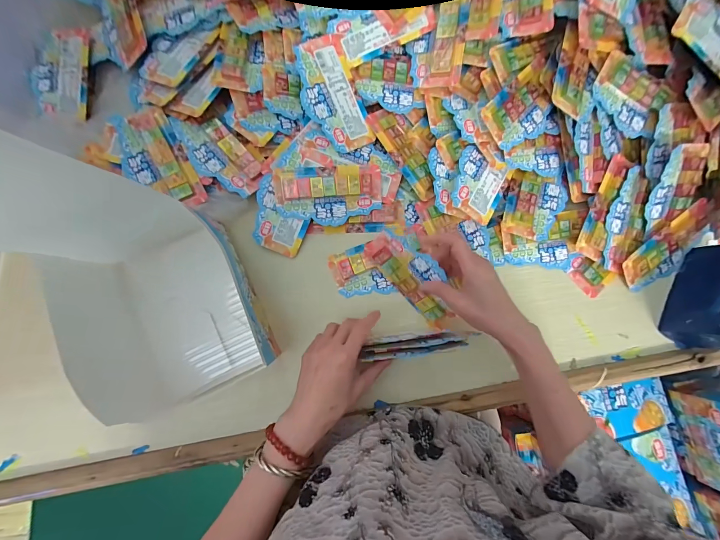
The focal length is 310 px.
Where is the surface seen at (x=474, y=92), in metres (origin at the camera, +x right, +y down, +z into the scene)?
(0.157, -0.243, 0.423)

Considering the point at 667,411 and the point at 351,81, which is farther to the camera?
the point at 667,411

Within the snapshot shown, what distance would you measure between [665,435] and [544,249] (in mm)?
414

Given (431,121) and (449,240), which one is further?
(431,121)

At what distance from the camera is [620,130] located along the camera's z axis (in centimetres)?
41.9

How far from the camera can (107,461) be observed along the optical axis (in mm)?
381

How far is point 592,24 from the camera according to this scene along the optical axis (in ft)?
1.268

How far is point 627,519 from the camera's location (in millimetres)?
250

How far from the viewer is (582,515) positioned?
266mm

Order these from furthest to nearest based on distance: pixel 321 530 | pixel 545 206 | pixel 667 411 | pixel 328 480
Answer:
pixel 667 411 > pixel 545 206 > pixel 328 480 > pixel 321 530

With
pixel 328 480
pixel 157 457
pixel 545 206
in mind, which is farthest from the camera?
pixel 545 206

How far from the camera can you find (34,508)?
3.079 ft

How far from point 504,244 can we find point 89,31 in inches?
26.15

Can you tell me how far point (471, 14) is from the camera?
0.401 meters

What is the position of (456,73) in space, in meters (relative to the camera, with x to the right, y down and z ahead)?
(0.128, -0.259, 0.407)

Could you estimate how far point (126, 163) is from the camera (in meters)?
0.403

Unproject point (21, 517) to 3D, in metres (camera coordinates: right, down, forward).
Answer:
(-1.016, 0.743, 0.927)

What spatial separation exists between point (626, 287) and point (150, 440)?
0.680 metres

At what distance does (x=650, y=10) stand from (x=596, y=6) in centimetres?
8.0

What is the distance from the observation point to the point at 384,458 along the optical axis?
0.279 metres

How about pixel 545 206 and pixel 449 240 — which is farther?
pixel 545 206

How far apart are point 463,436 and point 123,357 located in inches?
17.24

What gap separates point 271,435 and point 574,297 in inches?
17.29
